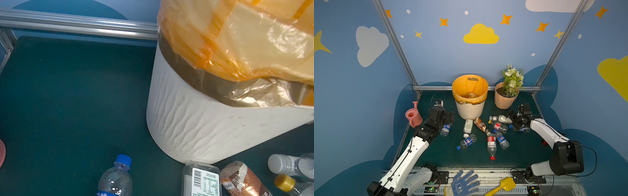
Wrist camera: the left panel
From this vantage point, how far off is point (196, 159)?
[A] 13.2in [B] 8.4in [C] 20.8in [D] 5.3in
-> A
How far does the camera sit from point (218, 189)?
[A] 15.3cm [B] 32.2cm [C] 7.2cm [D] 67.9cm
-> B
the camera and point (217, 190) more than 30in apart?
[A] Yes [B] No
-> B
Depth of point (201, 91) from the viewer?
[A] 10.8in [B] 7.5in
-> B
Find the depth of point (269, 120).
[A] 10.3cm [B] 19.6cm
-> B
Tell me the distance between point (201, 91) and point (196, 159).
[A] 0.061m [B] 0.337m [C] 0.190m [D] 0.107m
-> C
